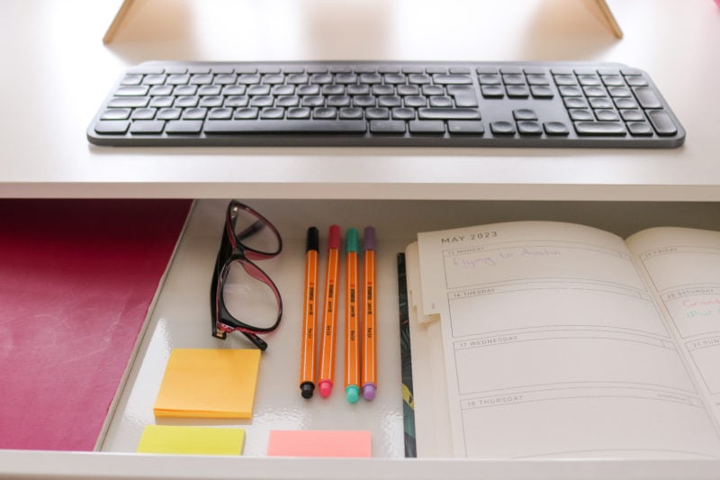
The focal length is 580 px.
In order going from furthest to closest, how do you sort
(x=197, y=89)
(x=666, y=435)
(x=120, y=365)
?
(x=197, y=89) → (x=120, y=365) → (x=666, y=435)

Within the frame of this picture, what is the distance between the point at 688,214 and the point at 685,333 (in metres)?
0.23

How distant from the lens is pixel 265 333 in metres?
0.57

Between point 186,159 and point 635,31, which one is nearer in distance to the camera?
point 186,159

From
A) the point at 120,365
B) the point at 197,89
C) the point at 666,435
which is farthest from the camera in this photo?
the point at 197,89

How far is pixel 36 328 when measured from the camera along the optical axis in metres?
0.54

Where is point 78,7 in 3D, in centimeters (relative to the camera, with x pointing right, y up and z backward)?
(-39, 33, -81)

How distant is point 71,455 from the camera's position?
13.3 inches

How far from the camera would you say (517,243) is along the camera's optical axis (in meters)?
0.58

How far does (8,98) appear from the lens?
2.07ft

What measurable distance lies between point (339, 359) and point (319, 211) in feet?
0.76

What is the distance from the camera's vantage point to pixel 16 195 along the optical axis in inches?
21.5

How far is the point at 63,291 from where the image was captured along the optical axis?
1.91 ft

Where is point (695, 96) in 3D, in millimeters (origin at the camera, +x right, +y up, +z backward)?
(356, 152, -610)

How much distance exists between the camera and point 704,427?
17.6 inches

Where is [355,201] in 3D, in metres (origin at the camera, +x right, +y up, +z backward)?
(-0.01, 0.05, -0.74)

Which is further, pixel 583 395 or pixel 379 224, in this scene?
pixel 379 224

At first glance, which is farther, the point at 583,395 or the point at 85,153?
the point at 85,153

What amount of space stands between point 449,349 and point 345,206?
0.93ft

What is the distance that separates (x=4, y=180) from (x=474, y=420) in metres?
0.48

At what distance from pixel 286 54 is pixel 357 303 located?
12.5 inches

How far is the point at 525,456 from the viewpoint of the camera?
43 centimetres

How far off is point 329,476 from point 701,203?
0.61 metres
